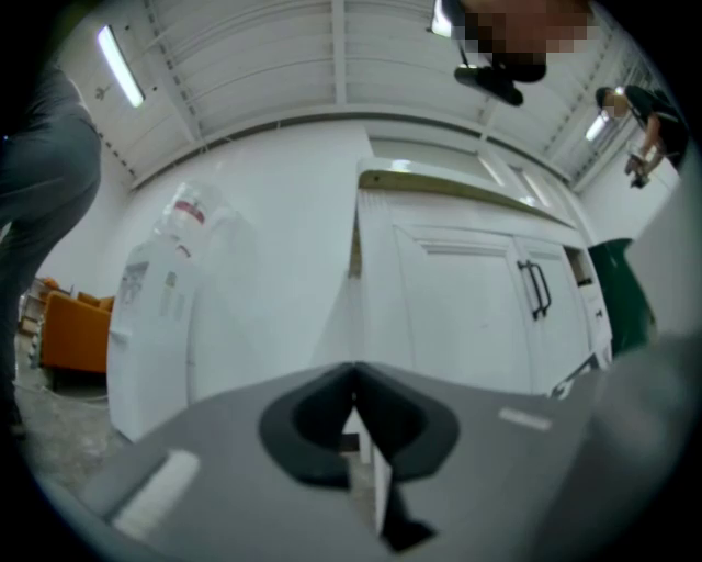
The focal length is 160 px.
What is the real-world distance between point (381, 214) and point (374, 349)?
0.21 metres

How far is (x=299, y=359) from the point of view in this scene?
62.7 centimetres

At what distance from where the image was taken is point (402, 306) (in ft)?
0.70

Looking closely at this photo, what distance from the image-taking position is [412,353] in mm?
193

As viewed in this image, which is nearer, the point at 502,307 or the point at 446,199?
the point at 502,307

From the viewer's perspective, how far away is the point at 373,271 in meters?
0.23

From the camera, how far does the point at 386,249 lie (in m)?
0.24

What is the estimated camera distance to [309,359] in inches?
24.78

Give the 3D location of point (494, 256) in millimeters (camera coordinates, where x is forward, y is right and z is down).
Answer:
(259, 268, -50)

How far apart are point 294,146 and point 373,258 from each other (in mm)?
1662

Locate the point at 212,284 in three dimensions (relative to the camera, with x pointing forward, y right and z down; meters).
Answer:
(0.726, -0.759, 0.013)

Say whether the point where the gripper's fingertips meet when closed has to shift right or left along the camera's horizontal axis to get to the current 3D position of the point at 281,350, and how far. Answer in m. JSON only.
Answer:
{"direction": "left", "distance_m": 0.315}

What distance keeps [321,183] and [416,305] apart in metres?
1.09

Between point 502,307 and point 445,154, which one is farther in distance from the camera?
point 445,154

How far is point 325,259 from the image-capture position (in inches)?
31.21

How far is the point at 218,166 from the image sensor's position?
45.76 inches

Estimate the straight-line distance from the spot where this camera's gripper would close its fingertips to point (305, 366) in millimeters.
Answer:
622

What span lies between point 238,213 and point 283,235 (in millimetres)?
426

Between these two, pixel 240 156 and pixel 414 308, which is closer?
pixel 414 308

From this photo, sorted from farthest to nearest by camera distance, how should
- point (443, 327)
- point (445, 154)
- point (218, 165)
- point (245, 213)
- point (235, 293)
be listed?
point (445, 154), point (218, 165), point (245, 213), point (235, 293), point (443, 327)

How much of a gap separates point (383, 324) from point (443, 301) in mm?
99

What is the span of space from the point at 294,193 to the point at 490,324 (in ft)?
3.80

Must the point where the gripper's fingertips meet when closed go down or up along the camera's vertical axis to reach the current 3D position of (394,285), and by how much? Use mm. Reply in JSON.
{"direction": "up", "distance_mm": 48}

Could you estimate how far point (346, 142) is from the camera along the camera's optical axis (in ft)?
4.06

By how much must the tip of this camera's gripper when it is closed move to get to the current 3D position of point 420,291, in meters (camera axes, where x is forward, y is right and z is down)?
(0.115, 0.087, -0.041)

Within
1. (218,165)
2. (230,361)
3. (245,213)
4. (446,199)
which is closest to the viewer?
(446,199)

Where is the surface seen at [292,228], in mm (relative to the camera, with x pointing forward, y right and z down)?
(858, -341, -297)
